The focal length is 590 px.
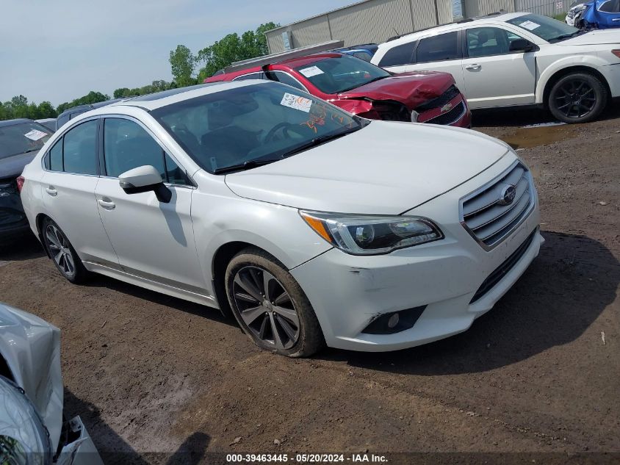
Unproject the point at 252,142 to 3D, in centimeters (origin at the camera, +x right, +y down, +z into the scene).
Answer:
(-40, -63, 412)

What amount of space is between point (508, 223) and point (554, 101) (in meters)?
5.86

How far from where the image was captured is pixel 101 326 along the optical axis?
4.89 m

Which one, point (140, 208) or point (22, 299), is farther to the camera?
point (22, 299)

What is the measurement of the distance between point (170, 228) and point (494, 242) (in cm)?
208

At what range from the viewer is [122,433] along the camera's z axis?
11.1ft

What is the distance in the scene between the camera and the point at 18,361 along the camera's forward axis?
2.58m

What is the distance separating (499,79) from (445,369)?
6.79 meters

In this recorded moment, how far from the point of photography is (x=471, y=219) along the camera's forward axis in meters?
3.21

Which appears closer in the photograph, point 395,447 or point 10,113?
point 395,447

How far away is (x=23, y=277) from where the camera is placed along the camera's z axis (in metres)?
6.69

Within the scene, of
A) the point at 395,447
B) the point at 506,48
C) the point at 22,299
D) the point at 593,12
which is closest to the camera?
the point at 395,447

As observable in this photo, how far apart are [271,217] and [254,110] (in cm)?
140

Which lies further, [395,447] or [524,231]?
[524,231]

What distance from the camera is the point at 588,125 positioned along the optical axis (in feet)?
26.8

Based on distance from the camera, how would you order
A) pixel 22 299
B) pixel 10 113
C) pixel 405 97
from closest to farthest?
1. pixel 22 299
2. pixel 405 97
3. pixel 10 113

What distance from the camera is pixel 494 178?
346 cm

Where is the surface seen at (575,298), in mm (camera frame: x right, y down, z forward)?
(1650, 411, 3659)

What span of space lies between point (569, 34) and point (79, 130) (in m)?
7.25

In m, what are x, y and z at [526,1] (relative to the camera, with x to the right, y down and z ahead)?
(13.11, -14.02, 35.68)

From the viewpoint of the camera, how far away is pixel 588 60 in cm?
802

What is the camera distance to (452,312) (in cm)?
317

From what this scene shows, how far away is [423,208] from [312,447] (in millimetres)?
1337
